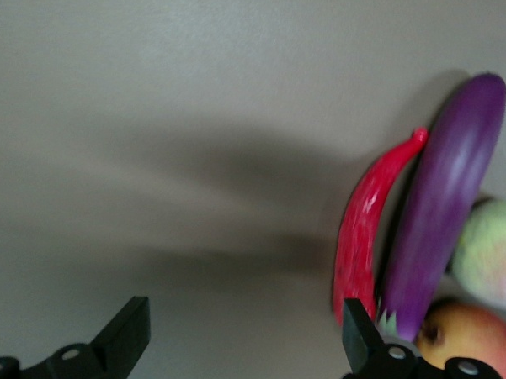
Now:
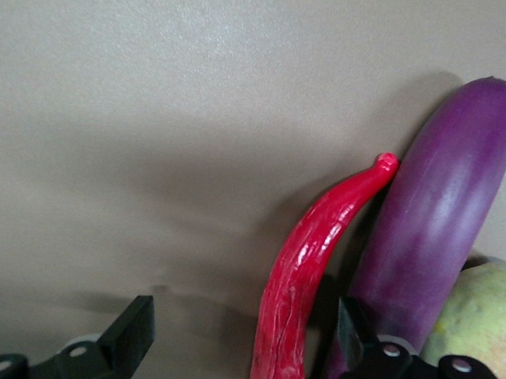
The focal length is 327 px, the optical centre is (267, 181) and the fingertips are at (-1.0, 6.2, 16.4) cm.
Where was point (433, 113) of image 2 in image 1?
[450, 98]
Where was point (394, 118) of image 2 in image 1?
[423, 103]
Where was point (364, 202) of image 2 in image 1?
[407, 160]
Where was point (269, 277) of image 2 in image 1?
[346, 214]
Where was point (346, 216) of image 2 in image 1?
[396, 171]
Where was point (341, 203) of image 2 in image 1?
[392, 163]
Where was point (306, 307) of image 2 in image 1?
[373, 232]
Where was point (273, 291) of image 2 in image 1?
[349, 224]
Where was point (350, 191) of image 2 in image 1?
[397, 154]
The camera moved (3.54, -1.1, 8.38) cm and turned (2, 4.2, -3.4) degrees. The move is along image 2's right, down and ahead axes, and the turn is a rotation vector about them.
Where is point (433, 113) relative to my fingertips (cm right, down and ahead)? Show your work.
Same point in image 1: (450, 98)
Lens distortion: small, but the parallax is too slight for a reliable depth
Depth by eye ≈ 14.6 cm
Right of the camera = (x − centre x) × depth ÷ focal length = (433 − 267) × 14.6 ÷ 327 = 7.4 cm
Down from the camera = (y − centre y) × depth ÷ focal length = (113 − 181) × 14.6 ÷ 327 = -3.0 cm
From the fingertips = (right, down, depth) − fingertips = (7.4, -3.0, 14.6) − (-1.0, 6.2, 16.4) = (8.4, -9.2, -1.8) cm
Would the fingertips close on that exact spot? no
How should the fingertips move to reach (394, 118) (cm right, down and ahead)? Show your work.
Same point in image 1: (423, 103)
Lens distortion: small
Without the rotation = (423, 103) rotated by (-2, -4.2, 3.4) degrees = (397, 126)
Parallax in y = 126 − 118 = 8 px, too small to triangulate
Depth by eye ≈ 15.5 cm
Right of the camera = (x − centre x) × depth ÷ focal length = (394 − 267) × 15.5 ÷ 327 = 6.0 cm
Down from the camera = (y − centre y) × depth ÷ focal length = (118 − 181) × 15.5 ÷ 327 = -3.0 cm
From the fingertips = (right, down, depth) − fingertips = (6.0, -3.0, 15.5) − (-1.0, 6.2, 16.4) = (7.0, -9.2, -0.9) cm
Would the fingertips close on that exact spot? no
